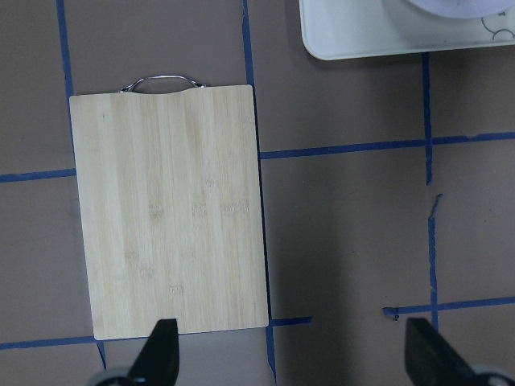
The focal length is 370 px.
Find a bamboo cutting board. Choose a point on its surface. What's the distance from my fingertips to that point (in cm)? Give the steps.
Where the fingertips would meet: at (288, 327), depth ≈ 16.0 cm
Bamboo cutting board: at (168, 209), depth ≈ 50.6 cm
Ahead = object depth − fingertip depth = 50.6 − 16.0 = 34.6 cm
Right of the fingertips ≈ -13.7 cm
Down from the fingertips ≈ -3.5 cm
Straight-line distance = √(ahead² + right² + down²) = √(34.6² + (-13.7)² + (-3.5)²) = 37.4 cm
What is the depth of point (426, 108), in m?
0.510
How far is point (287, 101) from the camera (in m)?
0.505
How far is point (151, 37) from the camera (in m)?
0.492
